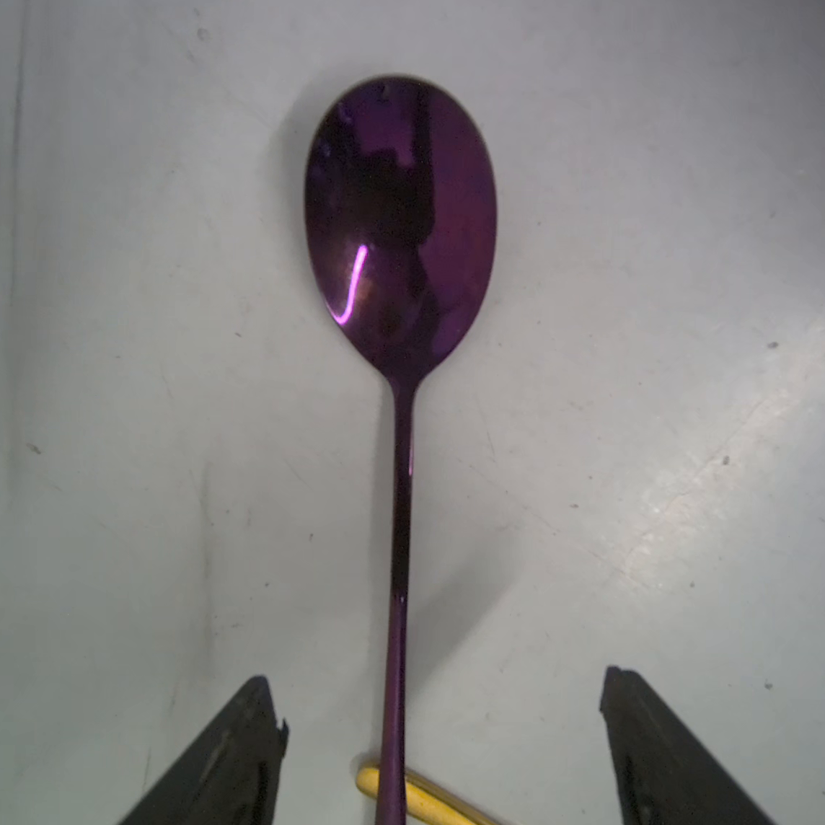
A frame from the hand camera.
If I'm looking through this camera, how far away is the spoon @ [399, 171]? Use m. No need to be exact. -> 0.10
in gripper-cam coordinates, is the spoon @ [399, 171] an up move or a down move? -> up
